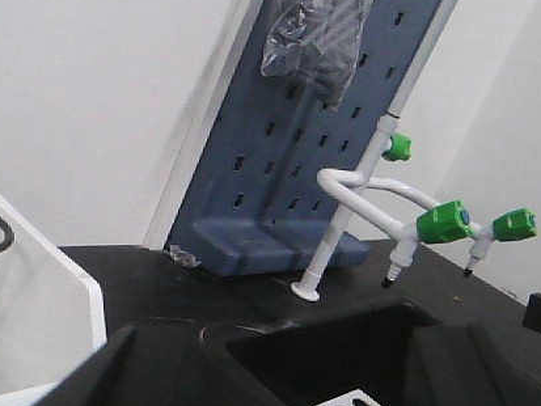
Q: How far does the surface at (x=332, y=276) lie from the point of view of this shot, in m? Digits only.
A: 1.035
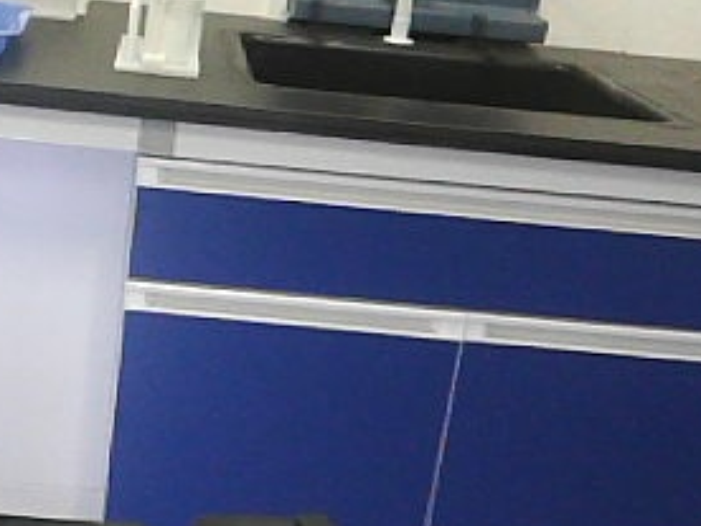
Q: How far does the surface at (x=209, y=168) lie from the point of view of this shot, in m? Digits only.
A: 1.382
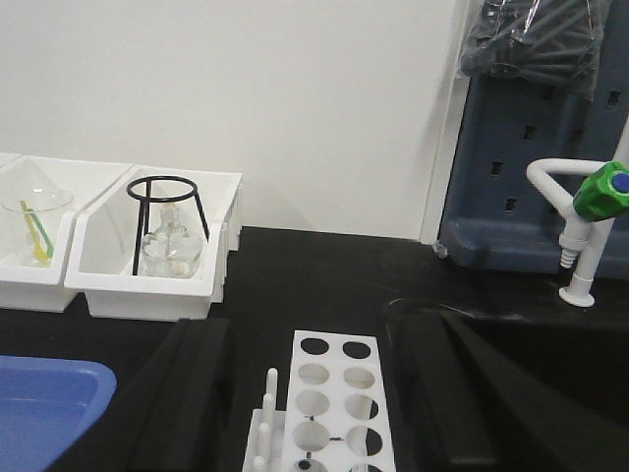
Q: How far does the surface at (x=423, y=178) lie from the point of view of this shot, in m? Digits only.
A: 0.763
